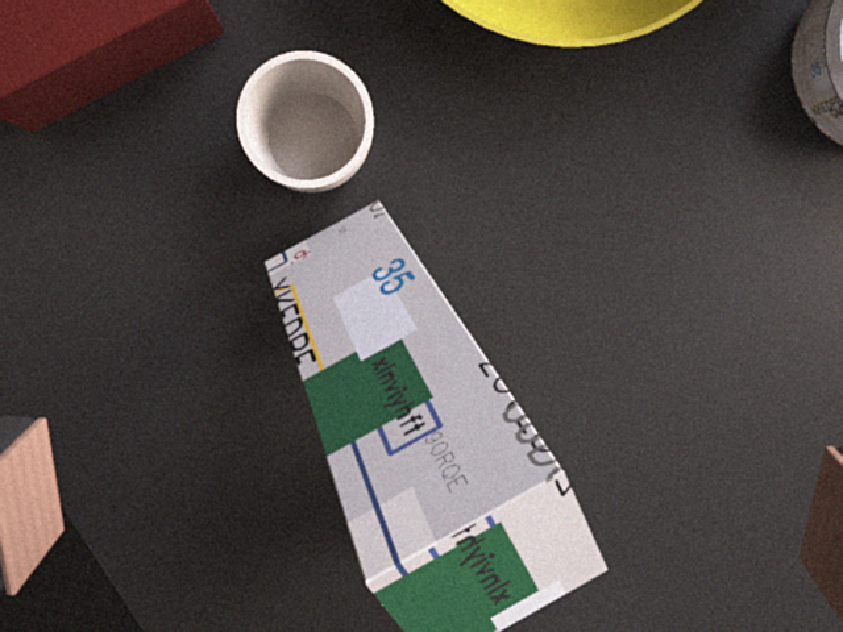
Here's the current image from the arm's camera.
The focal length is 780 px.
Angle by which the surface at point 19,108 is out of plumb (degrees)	0
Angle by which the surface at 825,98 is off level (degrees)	90
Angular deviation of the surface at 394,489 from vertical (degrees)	32
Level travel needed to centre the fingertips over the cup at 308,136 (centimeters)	9.8
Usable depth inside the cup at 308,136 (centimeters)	4.0
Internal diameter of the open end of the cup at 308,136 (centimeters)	4.7
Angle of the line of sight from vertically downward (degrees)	4
